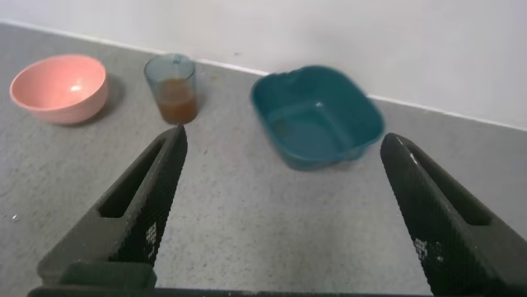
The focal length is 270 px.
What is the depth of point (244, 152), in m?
0.50
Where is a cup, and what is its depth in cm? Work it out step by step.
Pixel: (171, 87)
Edge pixels: (150, 90), (195, 88)
Size in the image = sqrt((195 - 150)^2 + (90 - 88)^2) = 45 px
Real size: about 7.4 cm
Distance = focal length * real size / size in the image = 270 * 7.4 / 45 = 44.4 cm
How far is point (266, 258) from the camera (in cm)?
38.5
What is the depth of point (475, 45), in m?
0.49
